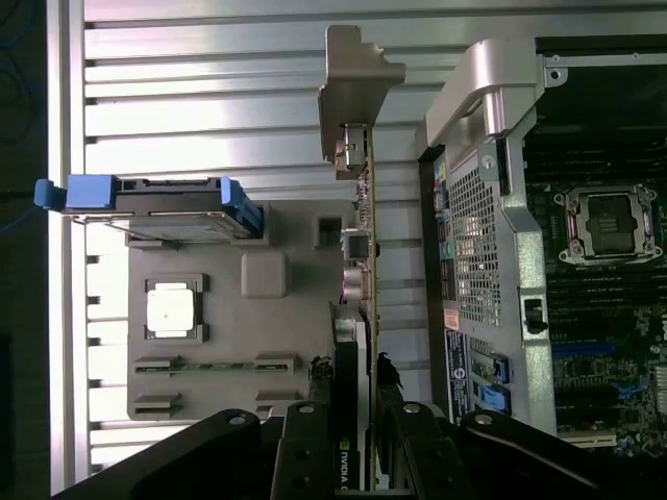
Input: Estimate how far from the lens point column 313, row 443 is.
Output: Point column 313, row 443 sits about 89 millimetres away.
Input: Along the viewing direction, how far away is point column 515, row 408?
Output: Close to 248 millimetres.
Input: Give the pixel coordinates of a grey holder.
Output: column 208, row 354
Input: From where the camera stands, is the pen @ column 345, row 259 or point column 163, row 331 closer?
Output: I can't tell, because I don't see any pen.
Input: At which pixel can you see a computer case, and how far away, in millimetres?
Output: column 490, row 259, 277 millimetres
